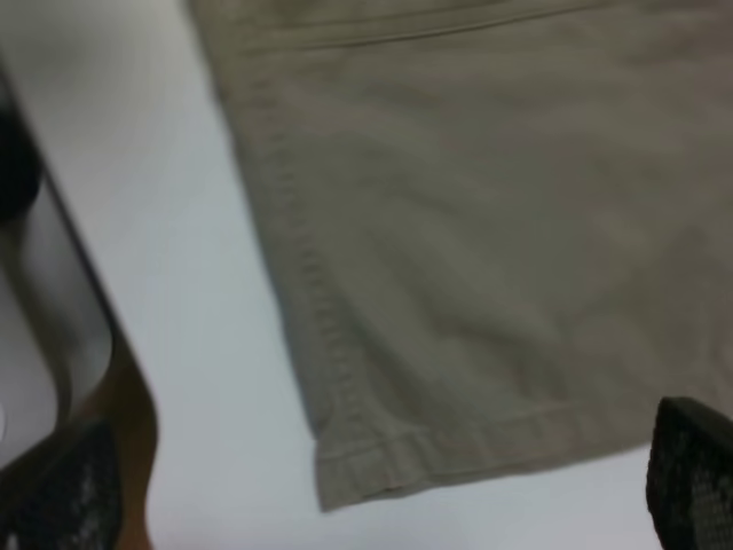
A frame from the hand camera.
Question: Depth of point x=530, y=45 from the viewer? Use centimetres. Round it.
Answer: About 30 centimetres.

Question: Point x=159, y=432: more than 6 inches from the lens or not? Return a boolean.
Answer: True

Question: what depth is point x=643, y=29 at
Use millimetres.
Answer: About 303 millimetres.

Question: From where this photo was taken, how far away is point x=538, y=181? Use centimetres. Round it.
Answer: About 31 centimetres.

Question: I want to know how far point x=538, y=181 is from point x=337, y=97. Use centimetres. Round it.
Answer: About 9 centimetres.

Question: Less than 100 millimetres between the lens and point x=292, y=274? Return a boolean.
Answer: False

